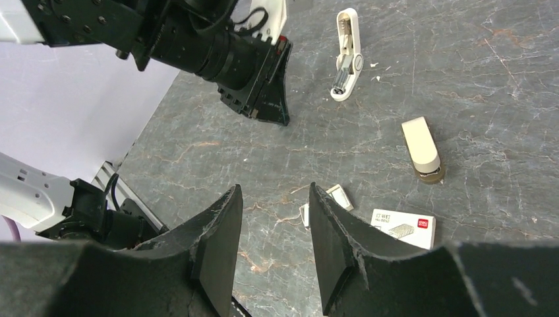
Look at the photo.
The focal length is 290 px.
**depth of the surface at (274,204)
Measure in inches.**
Approx. 14.8 inches

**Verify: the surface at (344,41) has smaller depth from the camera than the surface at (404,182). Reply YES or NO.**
NO

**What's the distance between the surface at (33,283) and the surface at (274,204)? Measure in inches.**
Approx. 13.7 inches

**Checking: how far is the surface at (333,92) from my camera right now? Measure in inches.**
Approx. 15.3 inches

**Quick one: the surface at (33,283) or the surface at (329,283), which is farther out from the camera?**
The surface at (329,283)

